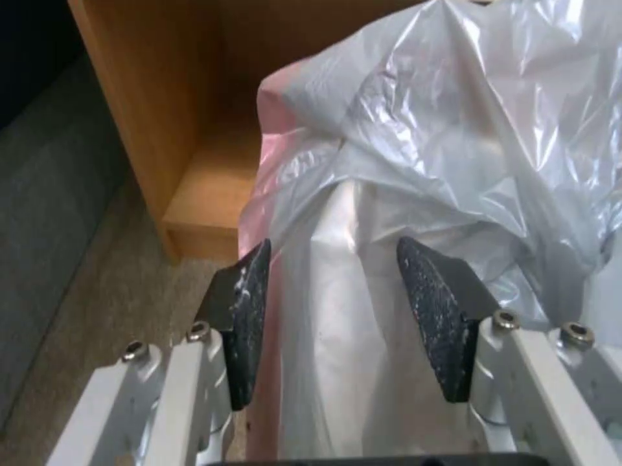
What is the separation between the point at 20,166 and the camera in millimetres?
337

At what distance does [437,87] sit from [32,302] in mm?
461

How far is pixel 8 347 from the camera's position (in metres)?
0.34

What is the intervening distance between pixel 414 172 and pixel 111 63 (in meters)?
0.29

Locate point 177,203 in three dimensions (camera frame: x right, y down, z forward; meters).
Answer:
(-0.179, -0.035, 0.413)

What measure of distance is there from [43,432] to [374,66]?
43.4cm

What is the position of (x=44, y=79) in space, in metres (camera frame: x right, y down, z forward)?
(-0.292, -0.130, 0.333)

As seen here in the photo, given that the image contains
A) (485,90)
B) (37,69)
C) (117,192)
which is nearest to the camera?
(485,90)

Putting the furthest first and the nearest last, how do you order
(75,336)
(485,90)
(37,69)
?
(75,336) → (37,69) → (485,90)

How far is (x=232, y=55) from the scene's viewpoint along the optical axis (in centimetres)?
55.6

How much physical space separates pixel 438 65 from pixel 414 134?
0.074 feet

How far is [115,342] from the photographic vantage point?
1.271 feet

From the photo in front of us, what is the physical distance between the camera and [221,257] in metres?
0.44

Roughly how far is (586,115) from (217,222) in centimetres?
36.2

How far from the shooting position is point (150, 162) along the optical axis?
0.36 m

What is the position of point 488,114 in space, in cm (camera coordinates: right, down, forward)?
(7.1, -3.8, 12.6)

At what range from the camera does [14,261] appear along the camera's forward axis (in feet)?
1.11

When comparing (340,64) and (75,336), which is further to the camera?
(75,336)

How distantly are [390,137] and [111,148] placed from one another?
0.50 meters

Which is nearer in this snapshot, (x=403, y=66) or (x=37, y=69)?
(x=403, y=66)

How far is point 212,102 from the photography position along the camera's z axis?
0.50m

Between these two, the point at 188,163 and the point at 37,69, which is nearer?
the point at 37,69

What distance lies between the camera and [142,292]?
0.42 m
